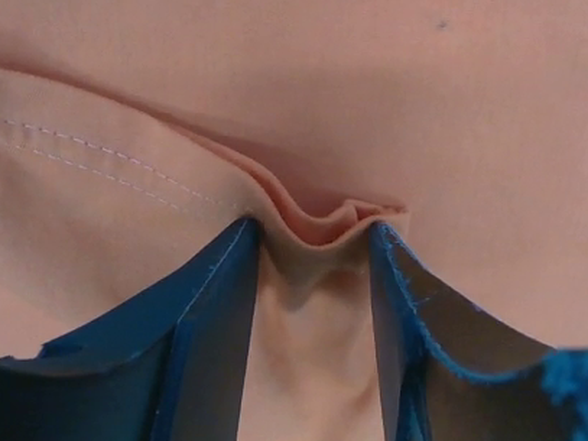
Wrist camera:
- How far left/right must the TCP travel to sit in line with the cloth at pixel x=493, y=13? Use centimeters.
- 4.6 cm to the right
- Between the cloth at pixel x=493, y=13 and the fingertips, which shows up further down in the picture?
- the fingertips
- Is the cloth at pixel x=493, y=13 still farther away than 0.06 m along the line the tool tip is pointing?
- no
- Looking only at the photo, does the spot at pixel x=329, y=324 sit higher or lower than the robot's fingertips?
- lower
